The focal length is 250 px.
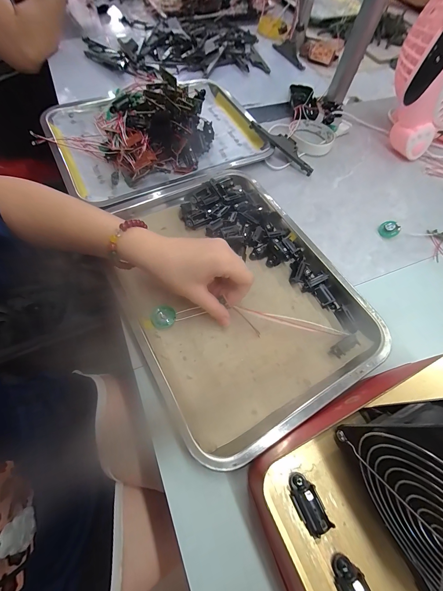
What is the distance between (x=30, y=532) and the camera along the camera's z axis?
249 mm

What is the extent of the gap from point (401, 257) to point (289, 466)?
340mm

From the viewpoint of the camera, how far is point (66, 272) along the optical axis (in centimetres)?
68.9

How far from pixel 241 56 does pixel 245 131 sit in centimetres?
29.5

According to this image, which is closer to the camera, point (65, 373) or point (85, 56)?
point (65, 373)

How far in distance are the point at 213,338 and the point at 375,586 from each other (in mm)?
223

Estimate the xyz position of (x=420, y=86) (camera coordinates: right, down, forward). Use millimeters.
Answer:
(311, -326, 398)

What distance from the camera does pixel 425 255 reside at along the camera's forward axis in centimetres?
38.5

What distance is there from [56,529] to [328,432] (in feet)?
1.149

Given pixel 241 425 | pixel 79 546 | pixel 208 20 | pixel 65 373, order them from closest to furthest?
pixel 241 425, pixel 79 546, pixel 65 373, pixel 208 20

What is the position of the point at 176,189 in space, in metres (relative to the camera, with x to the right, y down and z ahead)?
(-0.069, -0.162, 0.390)

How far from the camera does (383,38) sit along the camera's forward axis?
762mm

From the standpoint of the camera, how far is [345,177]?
0.457 meters

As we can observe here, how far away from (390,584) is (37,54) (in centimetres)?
105.0

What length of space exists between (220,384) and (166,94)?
1.341 feet

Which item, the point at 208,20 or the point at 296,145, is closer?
the point at 296,145

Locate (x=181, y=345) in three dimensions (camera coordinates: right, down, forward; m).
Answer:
(-0.047, 0.058, 0.295)

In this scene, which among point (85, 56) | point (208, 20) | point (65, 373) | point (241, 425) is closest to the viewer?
point (241, 425)

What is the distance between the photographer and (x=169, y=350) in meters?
0.291

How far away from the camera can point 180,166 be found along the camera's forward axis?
0.432 meters

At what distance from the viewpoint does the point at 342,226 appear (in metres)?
0.404

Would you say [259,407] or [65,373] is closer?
[259,407]

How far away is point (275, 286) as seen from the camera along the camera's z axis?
1.120 feet
